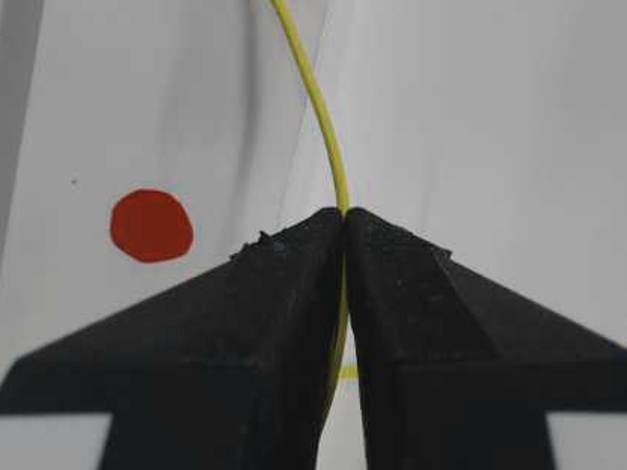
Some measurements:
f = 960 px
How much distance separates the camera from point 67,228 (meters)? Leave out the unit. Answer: 0.191
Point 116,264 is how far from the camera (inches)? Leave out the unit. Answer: 7.6
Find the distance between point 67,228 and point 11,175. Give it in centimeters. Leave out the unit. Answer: 2.2
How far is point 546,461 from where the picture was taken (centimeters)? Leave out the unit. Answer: 6.7
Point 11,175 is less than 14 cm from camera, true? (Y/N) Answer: N
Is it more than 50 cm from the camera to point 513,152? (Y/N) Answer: N
